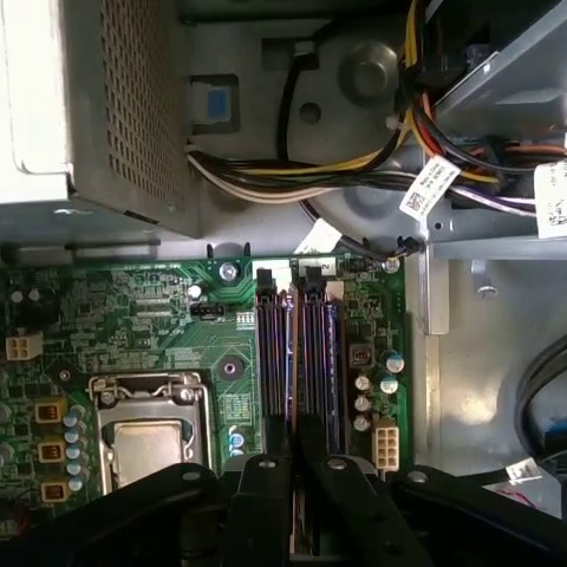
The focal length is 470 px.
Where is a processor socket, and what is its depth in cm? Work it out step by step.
Location: (154, 416)
Edge pixels: (98, 435), (211, 421)
Size in pixels = sqrt((211 - 98)**2 + (435 - 421)**2) = 114 px
Physical size ~ 5.1 cm
Distance from the camera = focal length * physical size / size in pixels = 470 * 5.1 / 114 = 21.0 cm
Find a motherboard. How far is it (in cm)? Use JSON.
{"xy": [40, 389], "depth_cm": 21.2}
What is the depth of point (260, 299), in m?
0.201
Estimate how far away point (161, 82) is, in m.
0.142
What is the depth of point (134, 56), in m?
0.107
